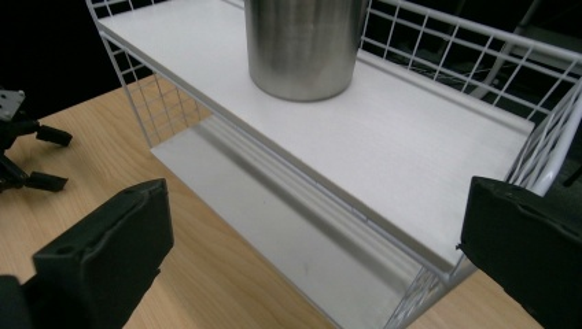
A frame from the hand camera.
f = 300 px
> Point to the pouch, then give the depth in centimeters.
Pouch not found.
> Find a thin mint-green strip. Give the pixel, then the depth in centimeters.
Not in the image.
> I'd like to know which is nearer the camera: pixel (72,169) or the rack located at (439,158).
The rack located at (439,158).
